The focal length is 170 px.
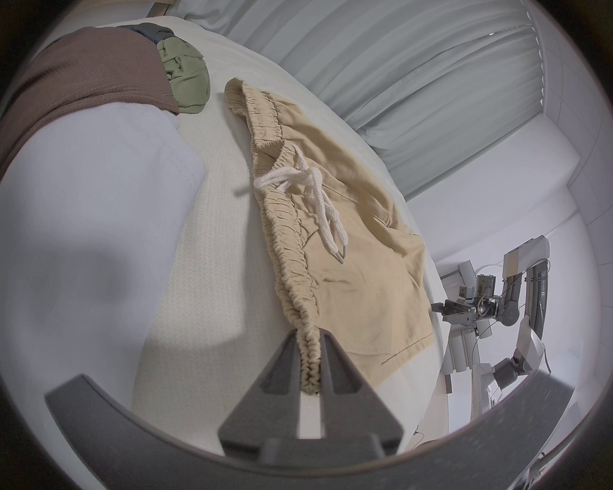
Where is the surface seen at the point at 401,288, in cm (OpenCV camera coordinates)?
(15.3, 7.0, 23.9)

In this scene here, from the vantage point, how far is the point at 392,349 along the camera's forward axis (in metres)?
0.149

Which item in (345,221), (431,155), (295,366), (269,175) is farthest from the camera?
(431,155)

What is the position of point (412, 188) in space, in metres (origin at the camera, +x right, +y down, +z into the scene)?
(1.284, -0.692, 1.737)

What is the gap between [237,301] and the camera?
0.283ft

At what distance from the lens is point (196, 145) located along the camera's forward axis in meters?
0.108

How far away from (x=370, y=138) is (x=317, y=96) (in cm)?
56.2

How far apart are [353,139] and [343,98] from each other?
56.6 cm

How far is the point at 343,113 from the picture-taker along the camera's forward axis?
100.5 centimetres

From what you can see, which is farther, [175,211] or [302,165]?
[302,165]

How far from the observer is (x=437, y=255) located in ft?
6.001

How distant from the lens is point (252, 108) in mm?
129

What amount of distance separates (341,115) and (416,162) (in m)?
0.968

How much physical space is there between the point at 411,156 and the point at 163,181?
189.7cm

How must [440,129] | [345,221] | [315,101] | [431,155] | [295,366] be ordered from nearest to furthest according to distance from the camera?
[295,366] → [345,221] → [315,101] → [440,129] → [431,155]

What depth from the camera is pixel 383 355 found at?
0.449ft

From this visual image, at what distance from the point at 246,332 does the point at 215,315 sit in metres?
0.019

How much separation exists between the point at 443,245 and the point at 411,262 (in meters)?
2.110

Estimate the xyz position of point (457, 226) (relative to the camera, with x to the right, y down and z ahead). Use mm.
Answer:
(1870, -235, 1587)

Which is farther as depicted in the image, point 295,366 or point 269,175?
point 269,175

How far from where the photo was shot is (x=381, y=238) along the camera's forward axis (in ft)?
0.877

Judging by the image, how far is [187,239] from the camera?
8.3cm
